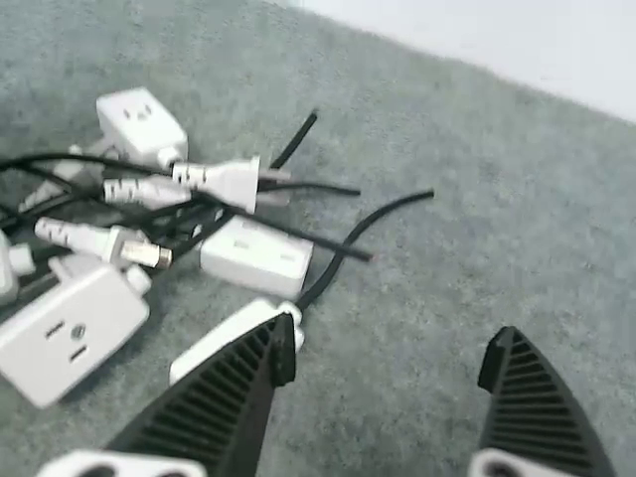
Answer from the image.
In three-dimensional space, how far apart are point (153, 455) and point (91, 73)? Roughly is fine. Spell it out. two hundred forty-four millimetres
In three-dimensional space, how far apart are point (379, 301) and point (378, 267)? Roughly is fine. Spell it out. nineteen millimetres
In three-dimensional space, how far apart are point (75, 348) and point (198, 456)? Roughly is fine. Spell it out. one hundred eight millimetres
